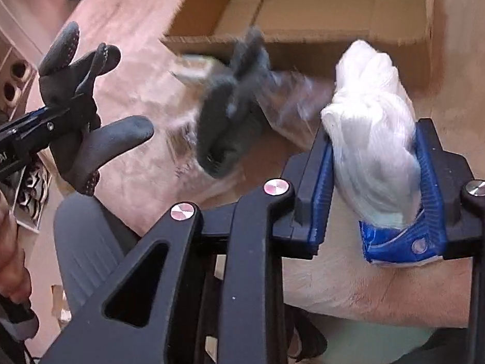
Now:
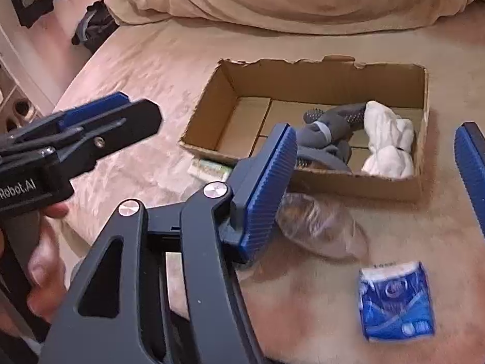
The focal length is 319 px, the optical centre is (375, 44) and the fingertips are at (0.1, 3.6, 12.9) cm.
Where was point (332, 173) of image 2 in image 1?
[328, 41]
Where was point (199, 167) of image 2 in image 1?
[181, 62]
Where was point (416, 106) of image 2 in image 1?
out of view
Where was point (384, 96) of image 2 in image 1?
out of view
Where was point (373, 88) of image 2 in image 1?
out of view
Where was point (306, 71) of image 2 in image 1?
out of view
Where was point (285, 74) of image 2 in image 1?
out of view
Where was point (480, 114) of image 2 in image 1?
out of view
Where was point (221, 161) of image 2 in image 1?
[208, 51]
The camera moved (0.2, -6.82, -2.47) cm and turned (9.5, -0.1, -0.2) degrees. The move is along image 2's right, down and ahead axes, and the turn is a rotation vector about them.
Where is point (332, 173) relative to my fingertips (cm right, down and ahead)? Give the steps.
In image 1: (328, 41)
Lens distortion: too large to triangulate
Estimated depth ≈ 24.2 cm
Right of the camera ≈ -3.5 cm
Down from the camera ≈ 10.4 cm
Offset = (right, down, depth) - fingertips = (-3.5, 10.4, 24.2) - (0.1, 3.6, 12.9) = (-3.6, 6.8, 11.3) cm
Between the fingers? no
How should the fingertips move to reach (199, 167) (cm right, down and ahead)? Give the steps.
In image 1: (181, 62)
Lens distortion: too large to triangulate
Estimated depth ≈ 28.1 cm
Right of the camera ≈ -18.5 cm
Down from the camera ≈ 12.9 cm
Offset = (right, down, depth) - fingertips = (-18.5, 12.9, 28.1) - (0.1, 3.6, 12.9) = (-18.6, 9.3, 15.2) cm
Between the fingers? no
